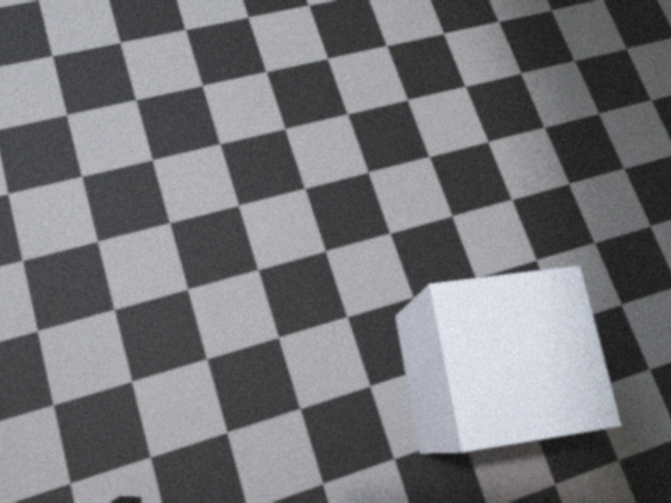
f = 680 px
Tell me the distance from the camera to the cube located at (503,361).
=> 0.152 metres
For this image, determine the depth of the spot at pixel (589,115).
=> 0.218 metres
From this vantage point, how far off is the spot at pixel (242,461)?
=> 0.174 metres
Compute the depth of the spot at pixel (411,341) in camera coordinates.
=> 0.176 metres
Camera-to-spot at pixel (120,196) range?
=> 0.191 metres
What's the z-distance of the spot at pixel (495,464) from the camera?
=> 0.182 metres
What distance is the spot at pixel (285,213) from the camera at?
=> 0.195 metres
